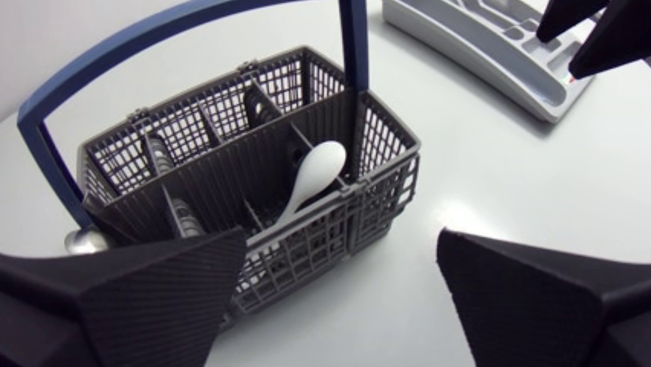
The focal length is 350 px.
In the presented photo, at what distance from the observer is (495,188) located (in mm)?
340

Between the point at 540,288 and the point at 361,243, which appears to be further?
the point at 361,243

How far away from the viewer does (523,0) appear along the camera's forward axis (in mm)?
534

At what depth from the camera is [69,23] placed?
1.415 feet

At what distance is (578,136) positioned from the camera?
0.39 metres

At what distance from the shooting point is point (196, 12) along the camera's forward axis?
14.0 cm

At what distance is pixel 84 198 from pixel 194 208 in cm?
8.5

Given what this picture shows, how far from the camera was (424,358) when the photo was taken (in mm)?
246

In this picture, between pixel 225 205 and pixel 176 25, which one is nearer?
pixel 176 25

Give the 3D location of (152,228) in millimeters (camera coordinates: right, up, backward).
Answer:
(-124, -34, -226)

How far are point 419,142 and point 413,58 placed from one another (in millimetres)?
309

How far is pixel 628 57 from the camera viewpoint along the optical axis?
0.14 m

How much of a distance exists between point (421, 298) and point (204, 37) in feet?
1.68

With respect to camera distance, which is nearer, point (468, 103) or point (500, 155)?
point (500, 155)

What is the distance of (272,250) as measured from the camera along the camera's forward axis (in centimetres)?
19.8

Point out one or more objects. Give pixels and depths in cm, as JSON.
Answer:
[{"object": "spoon", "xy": [314, 175], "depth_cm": 21.8}, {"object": "basket", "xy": [327, 230], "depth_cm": 22.1}]

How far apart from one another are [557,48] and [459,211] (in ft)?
1.23

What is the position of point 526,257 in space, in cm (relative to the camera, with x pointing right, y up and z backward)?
(4.2, -1.7, -6.4)
